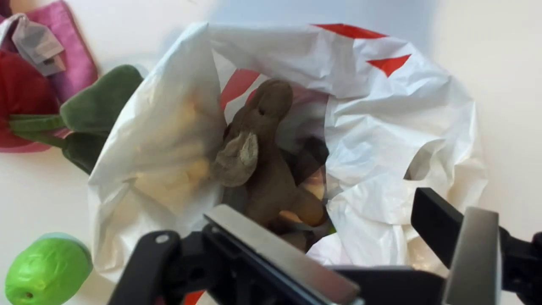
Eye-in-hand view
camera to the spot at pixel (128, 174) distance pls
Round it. Roughly 0.27m.
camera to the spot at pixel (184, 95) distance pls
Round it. Roughly 0.28m.
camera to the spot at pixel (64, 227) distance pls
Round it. Roughly 0.40m.
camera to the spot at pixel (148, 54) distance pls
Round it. Roughly 0.34m.
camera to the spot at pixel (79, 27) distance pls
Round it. Roughly 0.33m.
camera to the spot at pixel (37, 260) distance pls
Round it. Roughly 0.35m.
